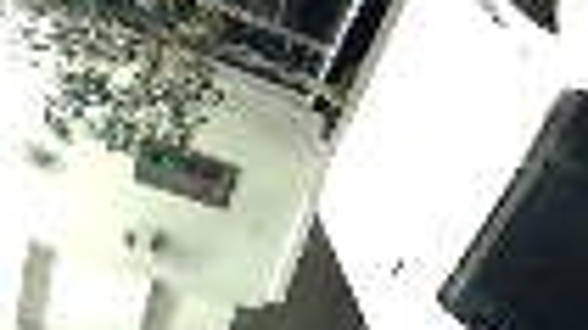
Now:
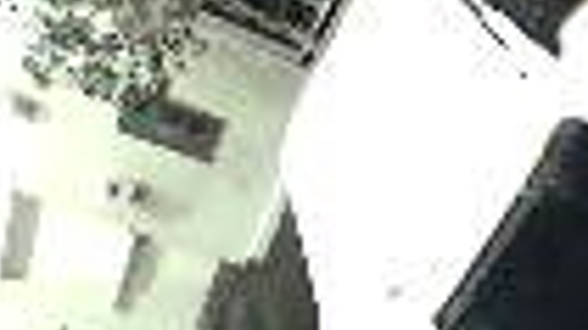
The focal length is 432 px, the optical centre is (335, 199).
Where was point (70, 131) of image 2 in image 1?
[85, 181]
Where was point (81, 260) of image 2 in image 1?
[98, 309]
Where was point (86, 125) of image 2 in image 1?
[102, 175]
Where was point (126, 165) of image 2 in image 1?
[142, 213]
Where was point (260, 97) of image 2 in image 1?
[272, 143]
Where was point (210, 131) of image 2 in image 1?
[226, 178]
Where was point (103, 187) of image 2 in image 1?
[120, 236]
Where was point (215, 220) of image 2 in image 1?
[231, 267]
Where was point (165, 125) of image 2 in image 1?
[182, 175]
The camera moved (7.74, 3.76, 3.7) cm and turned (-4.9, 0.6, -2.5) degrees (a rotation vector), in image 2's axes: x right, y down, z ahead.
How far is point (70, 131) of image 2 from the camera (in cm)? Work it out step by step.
Match in image 1: (85, 181)
Lens distortion: too large to triangulate
Estimated depth ~ 273.4 cm
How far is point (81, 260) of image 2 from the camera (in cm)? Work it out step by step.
Match in image 1: (98, 309)
Lens distortion: too large to triangulate
Estimated depth ~ 336.8 cm
